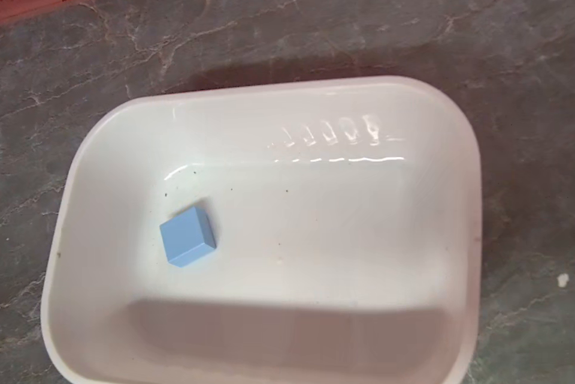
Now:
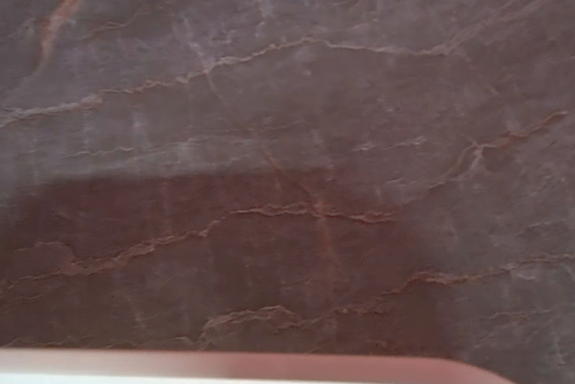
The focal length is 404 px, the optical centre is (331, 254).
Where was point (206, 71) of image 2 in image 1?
[294, 0]
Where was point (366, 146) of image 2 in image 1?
[384, 27]
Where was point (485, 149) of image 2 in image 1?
[455, 20]
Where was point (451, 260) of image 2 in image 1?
[431, 81]
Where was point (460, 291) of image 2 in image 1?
hidden
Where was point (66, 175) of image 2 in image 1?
[218, 63]
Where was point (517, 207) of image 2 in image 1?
[473, 49]
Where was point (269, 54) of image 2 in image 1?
out of view
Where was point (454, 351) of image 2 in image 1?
hidden
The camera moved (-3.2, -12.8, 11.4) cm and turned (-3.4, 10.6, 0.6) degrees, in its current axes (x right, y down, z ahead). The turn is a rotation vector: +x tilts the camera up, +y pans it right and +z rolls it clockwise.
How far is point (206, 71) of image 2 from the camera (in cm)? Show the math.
Match in image 1: (294, 0)
Lens distortion: small, but non-square pixels can throw off triangulation
Depth by eye ≈ 18.3 cm
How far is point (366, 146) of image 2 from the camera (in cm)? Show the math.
Match in image 1: (384, 27)
Lens distortion: small, but non-square pixels can throw off triangulation
Depth by eye ≈ 17.1 cm
